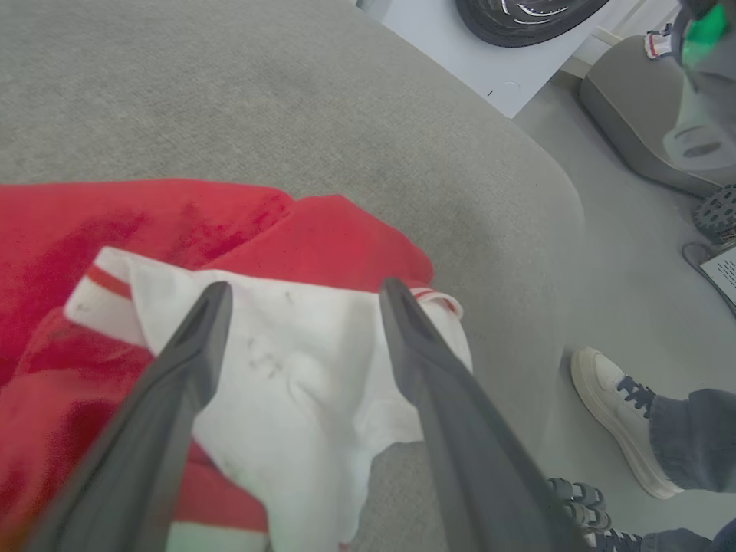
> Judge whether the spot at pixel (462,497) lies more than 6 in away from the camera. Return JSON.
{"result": false}
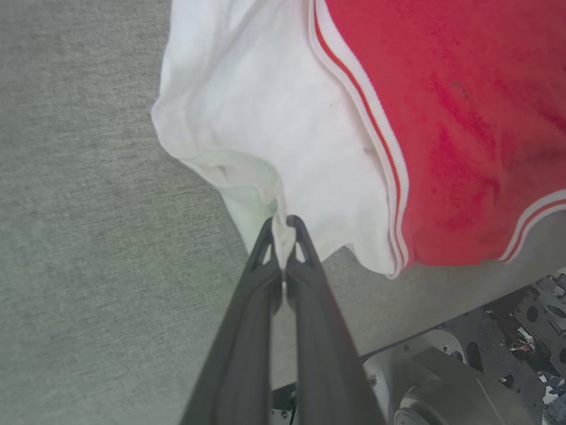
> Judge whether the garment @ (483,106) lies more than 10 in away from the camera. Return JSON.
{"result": false}
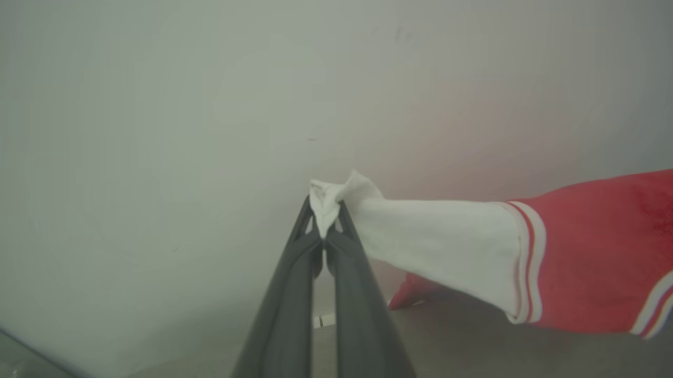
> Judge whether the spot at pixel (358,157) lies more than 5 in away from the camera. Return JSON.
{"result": true}
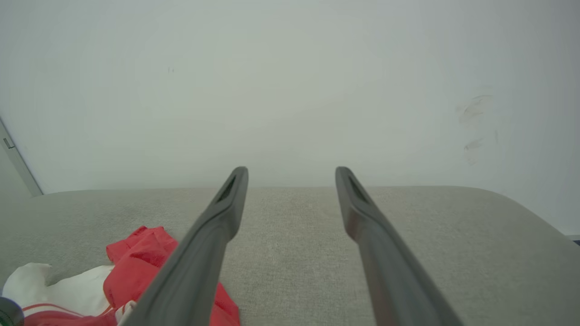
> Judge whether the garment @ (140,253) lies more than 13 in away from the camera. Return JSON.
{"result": false}
